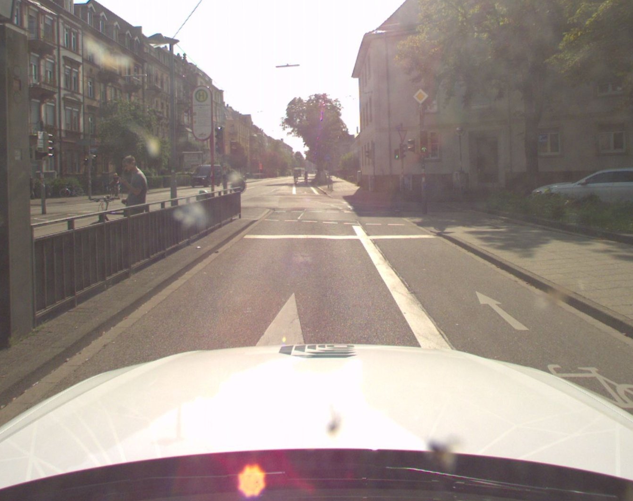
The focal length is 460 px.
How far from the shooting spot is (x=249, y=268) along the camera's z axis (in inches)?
304

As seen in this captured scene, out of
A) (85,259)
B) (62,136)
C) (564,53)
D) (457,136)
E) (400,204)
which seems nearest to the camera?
(85,259)

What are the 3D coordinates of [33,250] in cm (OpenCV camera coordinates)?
(-265, -1, 435)

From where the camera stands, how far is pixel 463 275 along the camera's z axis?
7.04m

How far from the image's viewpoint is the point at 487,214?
48.7 ft

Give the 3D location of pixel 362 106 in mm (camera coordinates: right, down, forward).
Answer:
(3982, -11904, 37440)

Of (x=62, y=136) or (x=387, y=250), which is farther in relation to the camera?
(x=62, y=136)

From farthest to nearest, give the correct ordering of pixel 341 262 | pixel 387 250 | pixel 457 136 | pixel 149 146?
pixel 149 146
pixel 457 136
pixel 387 250
pixel 341 262

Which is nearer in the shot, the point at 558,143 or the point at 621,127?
the point at 621,127

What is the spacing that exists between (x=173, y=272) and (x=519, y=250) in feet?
19.4

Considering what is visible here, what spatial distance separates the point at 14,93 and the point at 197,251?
108ft

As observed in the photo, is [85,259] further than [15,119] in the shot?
No

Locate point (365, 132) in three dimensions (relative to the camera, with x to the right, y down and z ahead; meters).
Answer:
(4.02, -9.29, 36.02)

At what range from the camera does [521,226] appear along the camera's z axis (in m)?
12.0

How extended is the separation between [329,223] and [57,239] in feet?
33.9

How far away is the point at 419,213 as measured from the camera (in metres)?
17.3

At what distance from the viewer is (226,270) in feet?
24.2

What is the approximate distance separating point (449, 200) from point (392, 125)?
26.3 ft

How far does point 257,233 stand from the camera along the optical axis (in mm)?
11956

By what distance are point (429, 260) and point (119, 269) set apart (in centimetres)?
502

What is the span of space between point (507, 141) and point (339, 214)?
14.8 meters

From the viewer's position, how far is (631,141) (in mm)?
23041

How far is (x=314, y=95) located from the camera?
220ft
